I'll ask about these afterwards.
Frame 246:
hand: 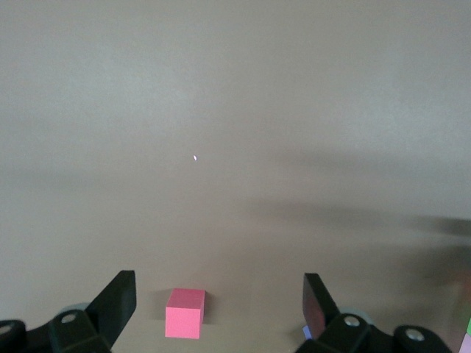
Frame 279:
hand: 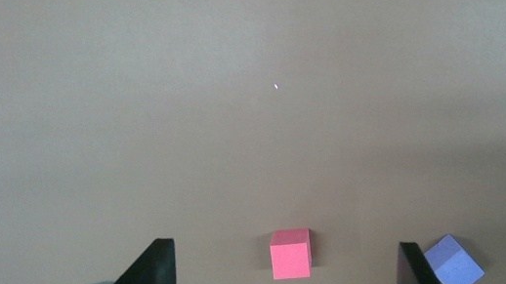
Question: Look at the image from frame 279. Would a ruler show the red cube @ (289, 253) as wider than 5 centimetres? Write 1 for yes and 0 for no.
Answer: 1

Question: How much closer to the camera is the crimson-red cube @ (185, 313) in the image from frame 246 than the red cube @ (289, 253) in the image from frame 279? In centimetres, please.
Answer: 12.6

